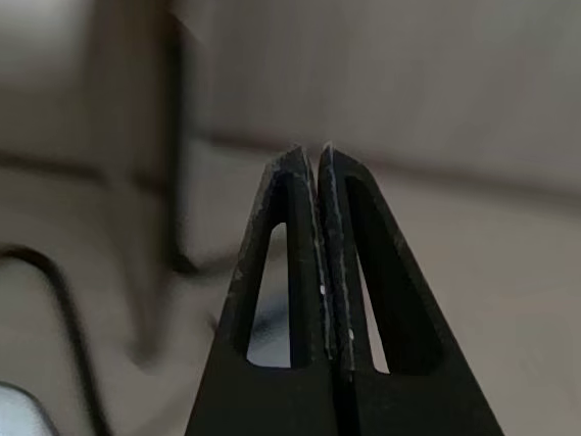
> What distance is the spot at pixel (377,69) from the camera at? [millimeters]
1065 mm
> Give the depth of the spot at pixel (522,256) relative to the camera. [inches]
51.0 in
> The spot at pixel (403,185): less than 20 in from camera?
No
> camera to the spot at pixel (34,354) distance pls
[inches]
42.6 in
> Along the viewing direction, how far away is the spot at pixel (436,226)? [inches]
51.5 in
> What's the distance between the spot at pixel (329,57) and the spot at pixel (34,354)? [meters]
0.688 m
